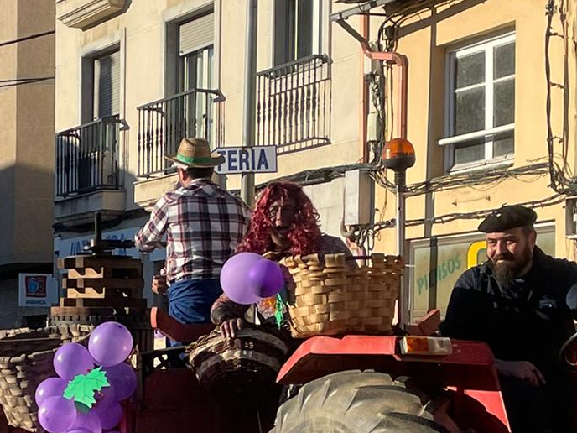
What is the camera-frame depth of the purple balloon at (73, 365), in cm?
634.8
